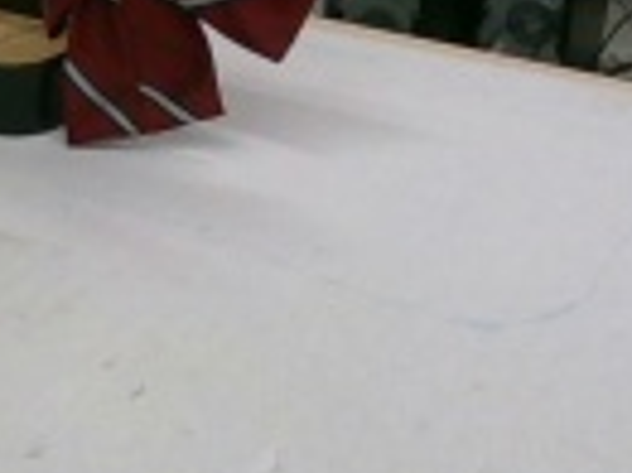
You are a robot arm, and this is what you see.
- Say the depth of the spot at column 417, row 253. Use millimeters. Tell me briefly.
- Looking through the camera, the spot at column 417, row 253 is about 341 millimeters away.
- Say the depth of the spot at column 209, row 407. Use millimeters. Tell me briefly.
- Looking through the camera, the spot at column 209, row 407 is about 267 millimeters away.
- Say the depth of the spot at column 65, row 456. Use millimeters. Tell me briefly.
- Looking through the camera, the spot at column 65, row 456 is about 247 millimeters away.
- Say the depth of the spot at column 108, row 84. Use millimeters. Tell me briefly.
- Looking through the camera, the spot at column 108, row 84 is about 398 millimeters away.
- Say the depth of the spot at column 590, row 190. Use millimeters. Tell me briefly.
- Looking through the camera, the spot at column 590, row 190 is about 384 millimeters away.
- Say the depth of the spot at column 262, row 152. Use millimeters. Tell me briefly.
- Looking through the camera, the spot at column 262, row 152 is about 400 millimeters away.
